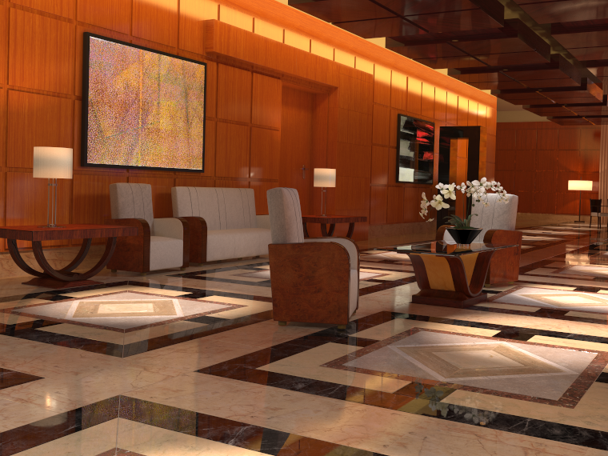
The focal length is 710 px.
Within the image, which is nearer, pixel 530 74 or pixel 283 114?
pixel 283 114

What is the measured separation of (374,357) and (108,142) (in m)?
5.03

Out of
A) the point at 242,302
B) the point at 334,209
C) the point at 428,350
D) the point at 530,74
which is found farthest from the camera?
the point at 530,74

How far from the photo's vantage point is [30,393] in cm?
332

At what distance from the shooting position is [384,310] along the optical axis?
18.8ft

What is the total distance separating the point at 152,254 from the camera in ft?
24.7

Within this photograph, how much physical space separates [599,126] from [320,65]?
56.4 ft

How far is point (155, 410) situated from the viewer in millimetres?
3088

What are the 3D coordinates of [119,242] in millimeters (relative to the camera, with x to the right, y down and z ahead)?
(-1935, 144, 7584)

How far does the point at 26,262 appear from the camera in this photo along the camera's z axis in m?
7.39

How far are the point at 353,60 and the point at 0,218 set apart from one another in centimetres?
768

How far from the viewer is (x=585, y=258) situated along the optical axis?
10.9 meters

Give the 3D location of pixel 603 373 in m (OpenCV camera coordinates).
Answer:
(1.64, 0.80, 3.83)

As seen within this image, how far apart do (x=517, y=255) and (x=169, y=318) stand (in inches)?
156

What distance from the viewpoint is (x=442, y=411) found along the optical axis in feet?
10.3

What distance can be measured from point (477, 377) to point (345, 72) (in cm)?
942

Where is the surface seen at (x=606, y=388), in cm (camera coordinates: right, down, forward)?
(152, 81, 353)

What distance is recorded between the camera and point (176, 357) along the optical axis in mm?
4039

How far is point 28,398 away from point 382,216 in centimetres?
1154

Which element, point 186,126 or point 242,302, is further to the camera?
point 186,126

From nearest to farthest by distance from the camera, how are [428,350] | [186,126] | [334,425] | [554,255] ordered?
[334,425] → [428,350] → [186,126] → [554,255]

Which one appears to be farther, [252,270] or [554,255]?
[554,255]

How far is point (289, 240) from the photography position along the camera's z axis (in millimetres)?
5018
